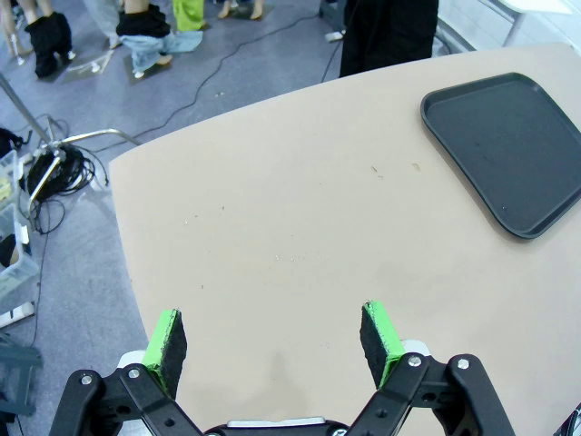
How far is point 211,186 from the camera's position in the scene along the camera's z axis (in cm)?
38.4

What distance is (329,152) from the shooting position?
0.404 m

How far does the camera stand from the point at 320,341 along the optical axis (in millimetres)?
309

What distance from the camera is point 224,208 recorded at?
0.372 meters

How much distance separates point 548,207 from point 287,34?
201.0cm

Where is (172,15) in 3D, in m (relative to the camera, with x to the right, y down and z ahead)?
(-0.877, -1.546, 2.015)

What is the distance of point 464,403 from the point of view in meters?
0.076

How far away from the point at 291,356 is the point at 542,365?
0.302 m

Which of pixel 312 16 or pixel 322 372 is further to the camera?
pixel 312 16

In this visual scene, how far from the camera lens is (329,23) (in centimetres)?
198.0

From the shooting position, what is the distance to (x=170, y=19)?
199.9 centimetres

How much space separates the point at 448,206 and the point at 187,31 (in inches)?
87.26

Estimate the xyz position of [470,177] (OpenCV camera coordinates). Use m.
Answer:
(0.234, -0.058, 0.379)

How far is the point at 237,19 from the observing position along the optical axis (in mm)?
2013

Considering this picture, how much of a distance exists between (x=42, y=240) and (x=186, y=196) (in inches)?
56.74

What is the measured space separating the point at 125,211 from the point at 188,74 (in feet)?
5.497

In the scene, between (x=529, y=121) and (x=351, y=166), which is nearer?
(x=351, y=166)

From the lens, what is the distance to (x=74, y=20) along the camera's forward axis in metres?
2.235

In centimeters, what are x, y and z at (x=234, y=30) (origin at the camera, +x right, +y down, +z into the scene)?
(-37.5, -129.9, 194.5)

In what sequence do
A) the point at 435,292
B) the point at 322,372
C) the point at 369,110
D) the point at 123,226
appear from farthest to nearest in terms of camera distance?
the point at 369,110, the point at 123,226, the point at 435,292, the point at 322,372

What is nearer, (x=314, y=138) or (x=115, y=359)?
(x=314, y=138)

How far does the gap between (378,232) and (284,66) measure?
168.4cm

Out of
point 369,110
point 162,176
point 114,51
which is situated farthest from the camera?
point 114,51
